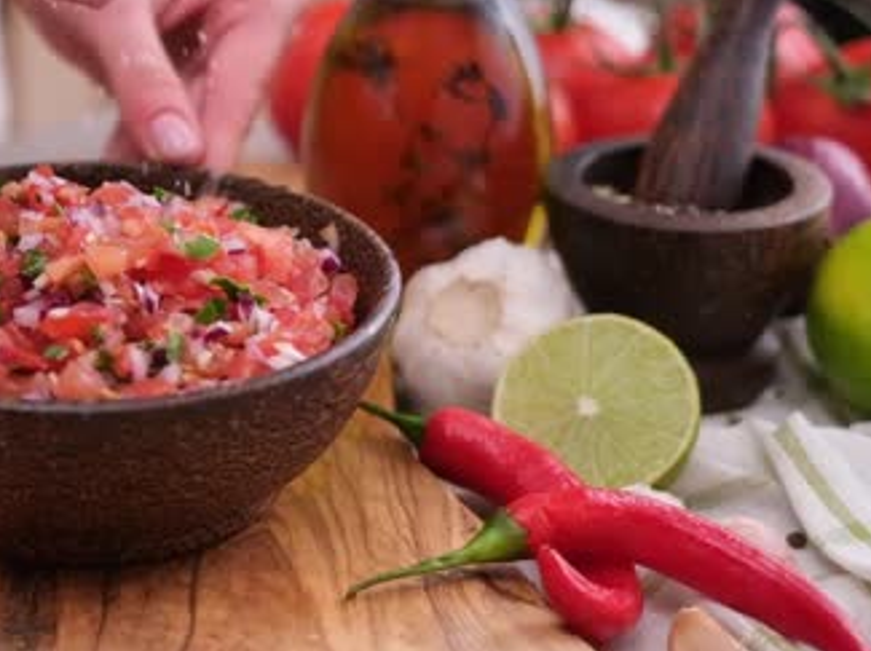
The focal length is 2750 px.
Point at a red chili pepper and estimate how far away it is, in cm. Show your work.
Pixel: (513, 480)
Edge pixels: (365, 403), (633, 625)
Size in the image = sqrt((633 - 365)^2 + (625 - 403)^2) = 348 px
True size ≈ 9.2 cm
Depth = focal length * true size / size in the image = 2750 * 9.2 / 348 = 72.7 cm
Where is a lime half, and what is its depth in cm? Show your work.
Pixel: (604, 400)
Edge pixels: (510, 365), (698, 432)
Size in the image = sqrt((698 - 510)^2 + (432 - 365)^2) = 200 px
True size ≈ 5.5 cm
Depth = focal length * true size / size in the image = 2750 * 5.5 / 200 = 75.6 cm
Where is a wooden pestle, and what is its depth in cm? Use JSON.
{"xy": [722, 87], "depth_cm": 80.5}
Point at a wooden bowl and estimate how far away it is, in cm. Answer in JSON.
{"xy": [89, 443], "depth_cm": 65.3}
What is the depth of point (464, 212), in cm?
83.6
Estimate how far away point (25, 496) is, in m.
0.67
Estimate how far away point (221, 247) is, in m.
0.71
